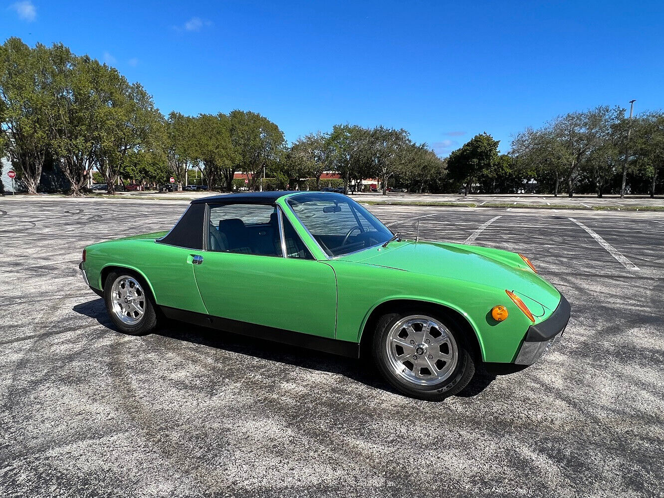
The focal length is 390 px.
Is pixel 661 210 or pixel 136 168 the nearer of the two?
pixel 661 210

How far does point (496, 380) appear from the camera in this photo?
3.19 metres

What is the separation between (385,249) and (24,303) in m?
4.95

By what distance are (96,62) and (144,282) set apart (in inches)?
1726

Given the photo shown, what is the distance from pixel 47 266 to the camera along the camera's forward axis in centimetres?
743

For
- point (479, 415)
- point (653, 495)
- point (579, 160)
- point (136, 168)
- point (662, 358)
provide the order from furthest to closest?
1. point (136, 168)
2. point (579, 160)
3. point (662, 358)
4. point (479, 415)
5. point (653, 495)

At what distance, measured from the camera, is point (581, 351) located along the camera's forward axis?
3732 mm

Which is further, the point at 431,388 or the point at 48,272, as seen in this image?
the point at 48,272

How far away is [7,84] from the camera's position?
33.7m

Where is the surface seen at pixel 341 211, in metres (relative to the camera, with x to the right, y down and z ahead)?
(0.10, -0.38, 3.89)

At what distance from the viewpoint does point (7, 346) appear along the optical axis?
384 centimetres

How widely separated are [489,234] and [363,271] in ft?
35.0

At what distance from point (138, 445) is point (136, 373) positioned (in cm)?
104

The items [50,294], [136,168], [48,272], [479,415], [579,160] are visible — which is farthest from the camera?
[136,168]

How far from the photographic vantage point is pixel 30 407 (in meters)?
2.80

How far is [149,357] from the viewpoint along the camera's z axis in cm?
363

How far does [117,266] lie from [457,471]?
3597mm

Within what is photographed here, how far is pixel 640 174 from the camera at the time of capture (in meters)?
53.5

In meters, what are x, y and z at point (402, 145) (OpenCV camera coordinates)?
(10.69, -15.62, 58.53)

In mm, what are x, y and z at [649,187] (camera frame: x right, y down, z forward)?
(46280, -8900, 56500)

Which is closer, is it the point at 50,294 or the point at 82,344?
the point at 82,344

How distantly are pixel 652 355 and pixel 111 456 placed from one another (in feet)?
14.8

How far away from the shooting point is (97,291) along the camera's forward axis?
4.26 metres
